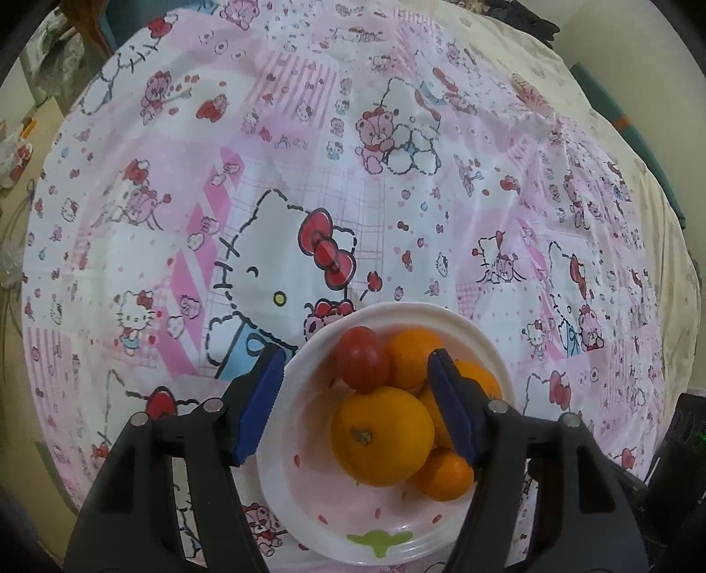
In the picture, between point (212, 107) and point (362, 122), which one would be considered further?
point (362, 122)

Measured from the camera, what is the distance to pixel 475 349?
0.622 feet

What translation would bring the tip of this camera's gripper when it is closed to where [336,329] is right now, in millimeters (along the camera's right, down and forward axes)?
(-10, -7, 28)

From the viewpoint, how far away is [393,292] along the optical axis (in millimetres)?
192

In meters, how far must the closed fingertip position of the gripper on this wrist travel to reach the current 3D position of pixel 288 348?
0.054

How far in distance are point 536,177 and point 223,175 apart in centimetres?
37.4

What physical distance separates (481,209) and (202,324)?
26.3 cm

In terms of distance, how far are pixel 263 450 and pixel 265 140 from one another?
0.225m

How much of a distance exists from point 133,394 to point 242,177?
6.52 inches

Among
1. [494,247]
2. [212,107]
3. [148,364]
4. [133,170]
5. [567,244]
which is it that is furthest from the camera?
[567,244]

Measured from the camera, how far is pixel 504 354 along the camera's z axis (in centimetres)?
20.8

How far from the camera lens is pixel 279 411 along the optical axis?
0.450ft

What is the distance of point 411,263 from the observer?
0.659ft

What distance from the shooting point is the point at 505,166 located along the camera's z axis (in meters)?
0.279

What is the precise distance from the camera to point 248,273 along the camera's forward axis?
0.547 feet

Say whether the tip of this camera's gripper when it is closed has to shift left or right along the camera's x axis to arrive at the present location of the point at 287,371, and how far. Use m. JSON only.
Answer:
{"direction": "left", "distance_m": 0.037}

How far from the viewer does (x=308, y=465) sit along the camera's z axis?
14.4 centimetres

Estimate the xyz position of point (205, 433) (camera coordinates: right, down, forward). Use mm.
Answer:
(-42, 43, 60)

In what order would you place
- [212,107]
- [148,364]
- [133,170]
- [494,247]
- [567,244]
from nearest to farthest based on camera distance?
[148,364] → [133,170] → [212,107] → [494,247] → [567,244]

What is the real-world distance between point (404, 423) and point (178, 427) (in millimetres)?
105

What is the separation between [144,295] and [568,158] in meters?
0.531

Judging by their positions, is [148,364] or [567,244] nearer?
[148,364]

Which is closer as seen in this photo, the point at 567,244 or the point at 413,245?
the point at 413,245

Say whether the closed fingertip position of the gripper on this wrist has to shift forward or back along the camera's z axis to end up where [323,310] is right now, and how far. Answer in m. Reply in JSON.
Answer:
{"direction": "forward", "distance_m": 0.049}

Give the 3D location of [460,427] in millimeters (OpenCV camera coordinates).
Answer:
(34, 47, 74)

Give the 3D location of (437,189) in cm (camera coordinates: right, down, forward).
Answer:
(7.3, -8.2, 22.2)

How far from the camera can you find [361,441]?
12.1 centimetres
